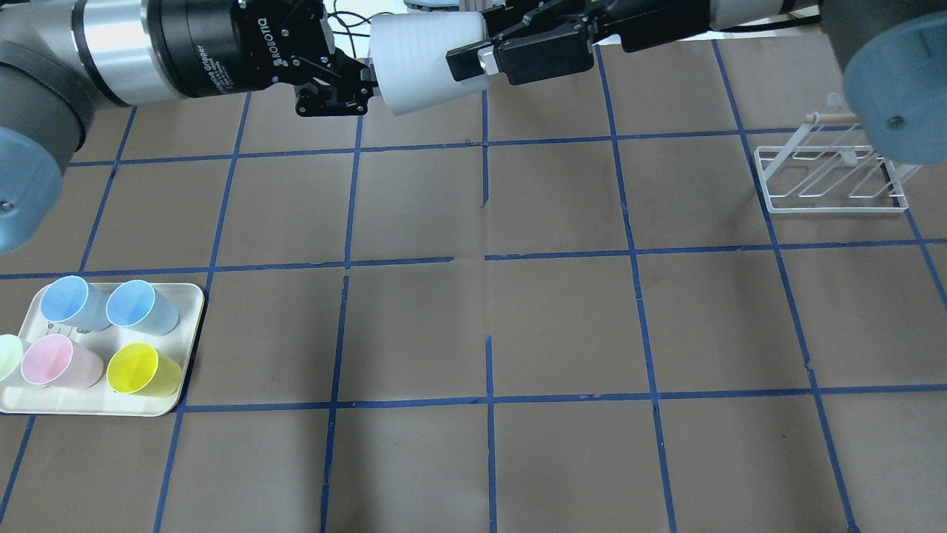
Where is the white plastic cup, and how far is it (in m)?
(410, 64), 0.387 m
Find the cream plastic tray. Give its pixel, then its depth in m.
(24, 395), 0.827 m
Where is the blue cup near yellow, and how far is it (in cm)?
(137, 304), 84.2 cm
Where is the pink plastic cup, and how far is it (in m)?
(53, 360), 0.803 m
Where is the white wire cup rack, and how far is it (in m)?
(832, 168), 0.898 m
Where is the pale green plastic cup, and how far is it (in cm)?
(12, 349), 79.3 cm
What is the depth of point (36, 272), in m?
0.920
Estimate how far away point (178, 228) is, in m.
0.945
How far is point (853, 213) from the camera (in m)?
0.877
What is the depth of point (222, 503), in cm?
74.4
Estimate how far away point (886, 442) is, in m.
0.736
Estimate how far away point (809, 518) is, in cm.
69.9
